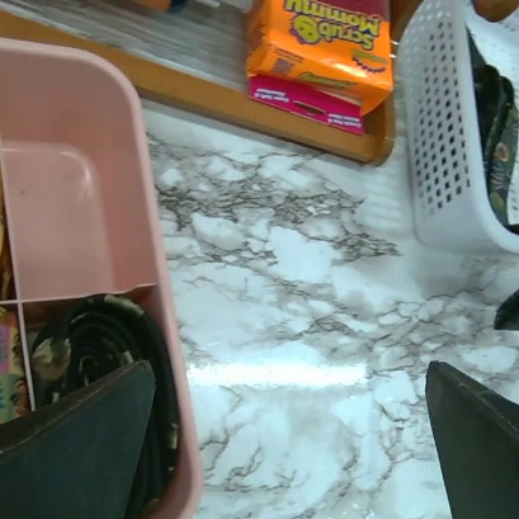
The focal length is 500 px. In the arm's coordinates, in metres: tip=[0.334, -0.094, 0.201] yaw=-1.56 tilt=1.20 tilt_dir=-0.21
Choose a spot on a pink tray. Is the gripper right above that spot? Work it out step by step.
Pink tray: at (84, 235)
Spot straight below the gripper: (185, 399)
Offset right in the picture ≈ -0.047 m
Offset up in the picture ≈ 0.104 m
Picture right, in the arm's axes = (cos(yaw), sin(yaw)) = (cos(-1.56), sin(-1.56)) = (0.011, -1.000)
Picture up, in the arm's axes = (-sin(yaw), cos(yaw)) = (1.000, 0.011)
Move = offset right × picture right + offset up × picture up = -0.047 × (0.011, -1.000) + 0.104 × (1.000, 0.011) = (0.103, 0.048) m
New position = tip + move = (0.334, -0.094) + (0.103, 0.048) = (0.437, -0.046) m
Distance to move = √(0.103² + 0.048²) = 0.114 m
Lined up (within 0.02 m)? 0.114 ≥ 0.02, so no
